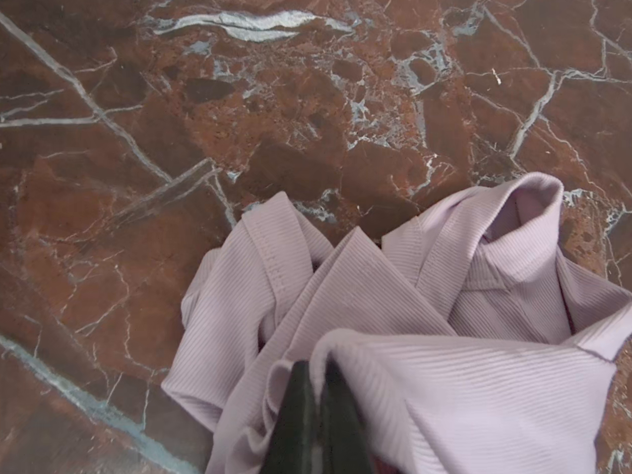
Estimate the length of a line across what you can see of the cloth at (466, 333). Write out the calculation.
Real span ≈ 21.2 cm
Endpoints: (185, 333), (630, 333)
Span in pixels = 630 − 185 = 445 px
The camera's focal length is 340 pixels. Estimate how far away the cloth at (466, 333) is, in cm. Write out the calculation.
Distance from the camera = focal length × real span / span in pixels = 340 × 21.2 / 445 = 16.2 cm
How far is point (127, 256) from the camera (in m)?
0.181
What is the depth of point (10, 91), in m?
0.182
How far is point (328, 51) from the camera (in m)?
0.225
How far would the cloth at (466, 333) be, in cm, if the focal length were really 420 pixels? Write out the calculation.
Distance from the camera = focal length × real span / span in pixels = 420 × 21.2 / 445 = 20.0 cm
